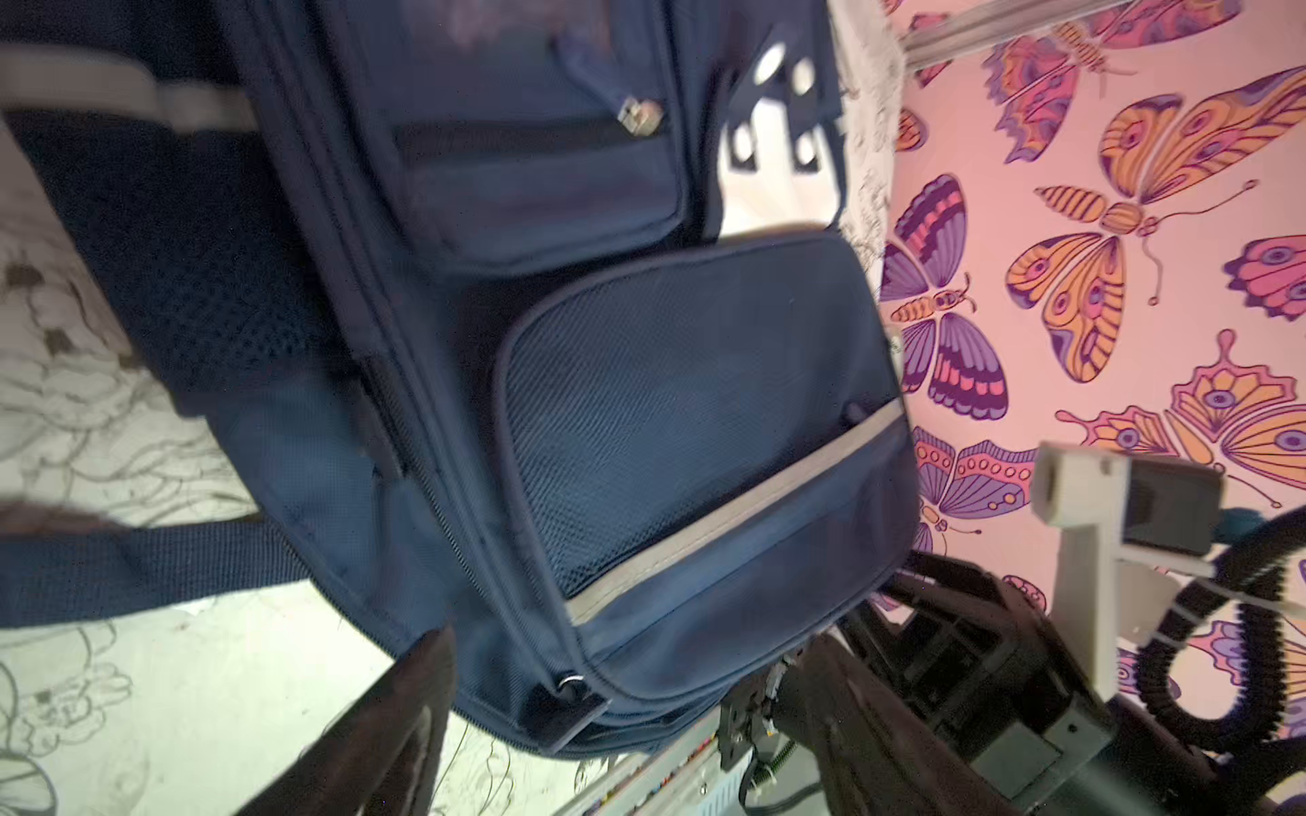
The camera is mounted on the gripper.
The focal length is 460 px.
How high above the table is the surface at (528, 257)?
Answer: 0.083 meters
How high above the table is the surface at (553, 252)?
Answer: 0.084 meters
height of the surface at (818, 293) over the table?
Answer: 0.106 meters
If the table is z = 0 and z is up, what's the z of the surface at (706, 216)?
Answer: 0.088 meters
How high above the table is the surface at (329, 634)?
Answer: 0.000 meters
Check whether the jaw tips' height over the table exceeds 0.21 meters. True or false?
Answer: false
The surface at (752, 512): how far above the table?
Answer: 0.112 meters
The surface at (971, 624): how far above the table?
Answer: 0.187 meters
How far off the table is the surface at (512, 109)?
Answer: 0.073 meters
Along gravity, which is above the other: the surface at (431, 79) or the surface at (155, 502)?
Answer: the surface at (431, 79)
